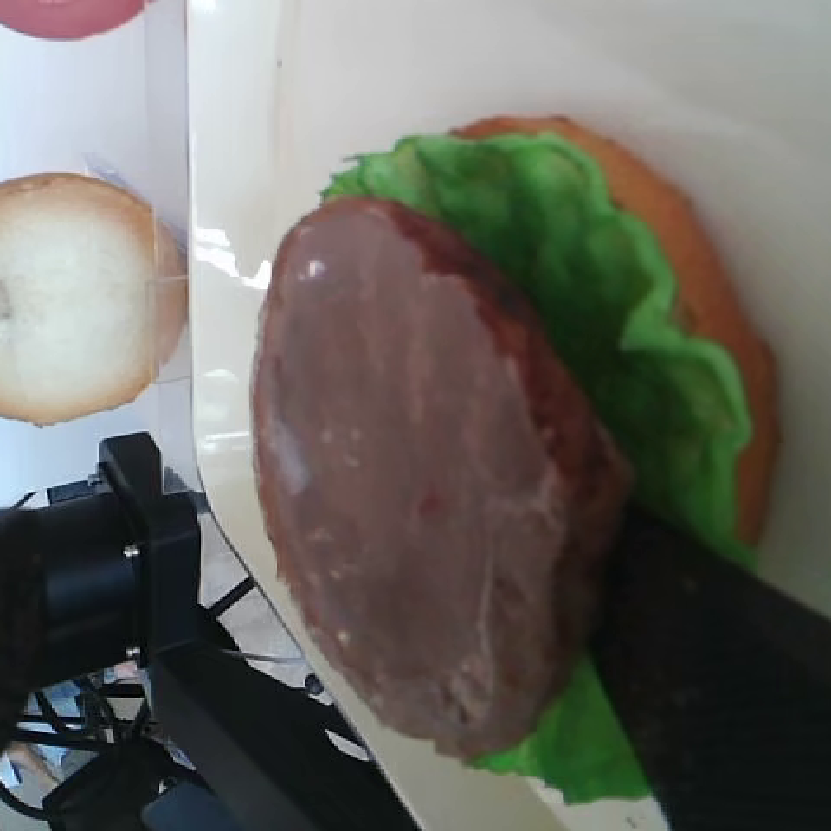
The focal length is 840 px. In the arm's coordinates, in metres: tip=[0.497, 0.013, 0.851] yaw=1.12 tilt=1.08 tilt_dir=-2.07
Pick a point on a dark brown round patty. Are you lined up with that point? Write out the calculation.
Dark brown round patty: at (444, 483)
Going straight down, the gripper lands at: (395, 539)
Error right in the image ≈ 0.010 m
Error up in the image ≈ 0.012 m
Image right, in the arm's axes = (cos(yaw), sin(yaw)) = (cos(1.12), sin(1.12)) = (0.436, 0.900)
Image up, in the arm's axes = (-sin(yaw), cos(yaw)) = (-0.900, 0.436)
Move = error right * image right + error up * image up = 0.010 * (0.436, 0.900) + 0.012 * (-0.900, 0.436) = (-0.006, 0.014) m
Goal = tip + move = (0.497, 0.013) + (-0.006, 0.014) = (0.491, 0.027) m
Length of the move = sqrt((-0.006)^2 + 0.014^2) = 0.015 m
Lined up (within 0.02 m)? 0.015 < 0.02, so yes
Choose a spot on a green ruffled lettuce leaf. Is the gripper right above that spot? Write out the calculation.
Green ruffled lettuce leaf: at (525, 198)
Going straight down, the gripper lands at: (395, 539)
Error right in the image ≈ -0.009 m, after correcting for the viewing angle (in raw pixels, the point is right of the landing spot)
Error up in the image ≈ 0.048 m
Image right, in the arm's axes = (cos(yaw), sin(yaw)) = (cos(1.12), sin(1.12)) = (0.436, 0.900)
Image up, in the arm's axes = (-sin(yaw), cos(yaw)) = (-0.900, 0.436)
Move = error right * image right + error up * image up = -0.009 * (0.436, 0.900) + 0.048 * (-0.900, 0.436) = (-0.047, 0.013) m
Goal = tip + move = (0.497, 0.013) + (-0.047, 0.013) = (0.450, 0.026) m
Length of the move = sqrt((-0.047)^2 + 0.013^2) = 0.049 m
Lined up (within 0.02 m)? 0.049 >= 0.02, so no
